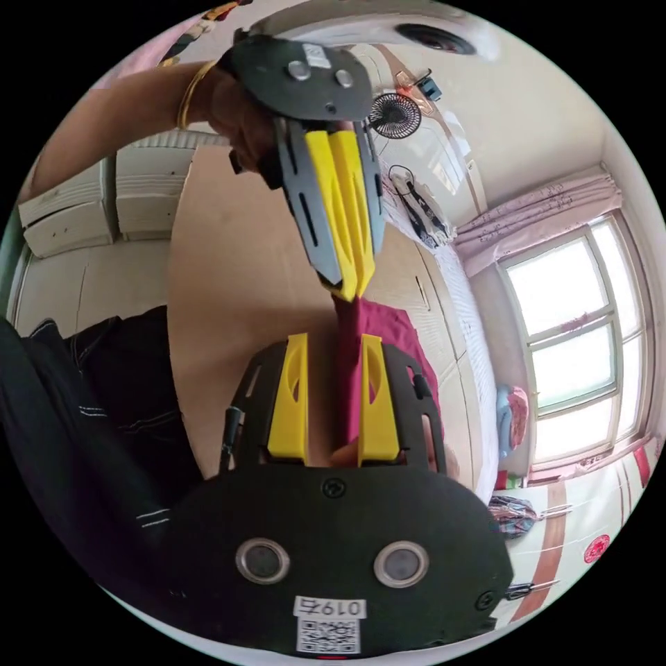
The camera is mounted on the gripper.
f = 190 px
- Give the depth of point (393, 502) relative to the camera.
[A] 0.009 m
[B] 0.015 m
[C] 0.025 m
[D] 0.041 m
- D
- How much distance lies between point (273, 493) and point (437, 492), point to point?
[A] 0.047 m
[B] 0.031 m
- A
- How far apart, point to point, are point (313, 473) and point (421, 475)?
[A] 0.015 m
[B] 0.032 m
- B
- So how far away from us is point (273, 493) in this picture?
[A] 0.060 m
[B] 0.043 m
- B
- How far does the camera sit from point (421, 475)?
[A] 0.031 m
[B] 0.021 m
[C] 0.046 m
[D] 0.069 m
- C
- How far does point (393, 502) sit from point (345, 516), in m?
- 0.013 m
- distance from camera to point (345, 516)?
[A] 0.083 m
[B] 0.180 m
[C] 0.038 m
[D] 0.018 m
- C
